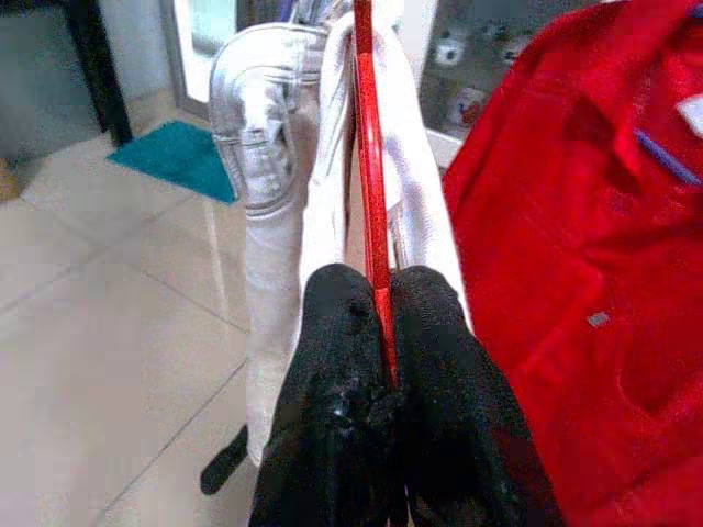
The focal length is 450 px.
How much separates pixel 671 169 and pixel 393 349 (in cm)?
22.4

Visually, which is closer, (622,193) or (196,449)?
(622,193)

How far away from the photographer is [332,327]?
70mm

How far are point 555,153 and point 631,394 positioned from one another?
149 millimetres

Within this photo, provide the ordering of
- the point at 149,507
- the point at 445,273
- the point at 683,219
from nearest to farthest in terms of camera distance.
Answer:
the point at 445,273 → the point at 683,219 → the point at 149,507

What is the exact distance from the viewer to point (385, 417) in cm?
6.2

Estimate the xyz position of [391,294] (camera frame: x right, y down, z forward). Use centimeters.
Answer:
(0.8, 0.7, 9.2)

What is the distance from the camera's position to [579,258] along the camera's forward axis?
272 millimetres

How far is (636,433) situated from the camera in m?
0.251

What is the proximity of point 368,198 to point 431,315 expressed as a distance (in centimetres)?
4.5

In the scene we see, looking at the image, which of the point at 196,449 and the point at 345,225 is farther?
the point at 196,449

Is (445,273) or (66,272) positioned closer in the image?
(445,273)

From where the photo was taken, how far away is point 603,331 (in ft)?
0.875

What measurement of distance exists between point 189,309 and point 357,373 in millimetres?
1030

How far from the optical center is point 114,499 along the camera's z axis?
76.0 centimetres

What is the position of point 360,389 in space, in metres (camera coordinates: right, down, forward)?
(0.001, 0.018, 0.061)

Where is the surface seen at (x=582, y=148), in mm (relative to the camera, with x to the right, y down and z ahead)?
(138, -66, 267)

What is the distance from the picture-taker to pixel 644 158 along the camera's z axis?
0.784ft

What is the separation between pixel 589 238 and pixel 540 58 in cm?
12.4

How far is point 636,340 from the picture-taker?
25.2 centimetres

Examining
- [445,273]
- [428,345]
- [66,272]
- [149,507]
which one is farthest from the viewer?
[66,272]

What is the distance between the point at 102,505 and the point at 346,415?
903 mm

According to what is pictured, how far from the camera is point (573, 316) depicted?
27.6 cm
